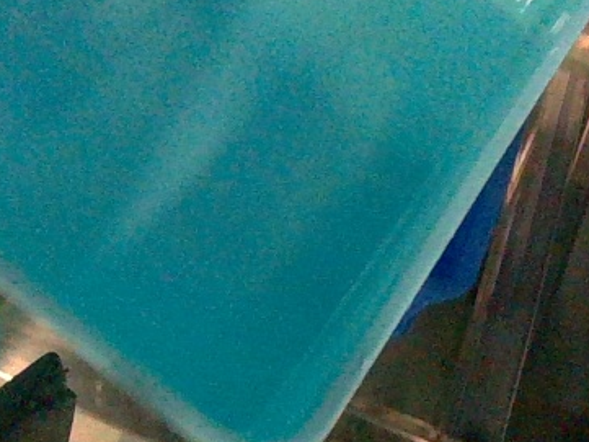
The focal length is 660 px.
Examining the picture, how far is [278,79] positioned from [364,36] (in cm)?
4.1

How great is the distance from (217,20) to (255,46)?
1.9 centimetres

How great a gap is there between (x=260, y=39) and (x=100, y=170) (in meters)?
0.082

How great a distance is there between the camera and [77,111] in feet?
0.799

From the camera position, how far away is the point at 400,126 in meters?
0.255

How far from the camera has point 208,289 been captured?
228mm

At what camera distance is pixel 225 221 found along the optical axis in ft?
0.775

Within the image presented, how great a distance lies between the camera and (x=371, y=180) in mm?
246

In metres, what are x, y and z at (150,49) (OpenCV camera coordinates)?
(-0.057, -0.067, 0.256)

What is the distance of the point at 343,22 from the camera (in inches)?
10.48

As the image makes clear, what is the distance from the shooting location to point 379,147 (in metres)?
0.251

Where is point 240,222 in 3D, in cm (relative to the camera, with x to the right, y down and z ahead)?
(-2.0, 0.0, 23.7)

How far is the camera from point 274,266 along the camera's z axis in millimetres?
233

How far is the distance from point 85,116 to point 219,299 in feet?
0.282

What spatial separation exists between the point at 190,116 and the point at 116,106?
1.10 inches

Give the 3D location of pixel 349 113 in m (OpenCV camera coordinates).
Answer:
(0.021, -0.042, 0.254)

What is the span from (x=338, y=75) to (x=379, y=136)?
30mm

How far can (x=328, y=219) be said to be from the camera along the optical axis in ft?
0.787
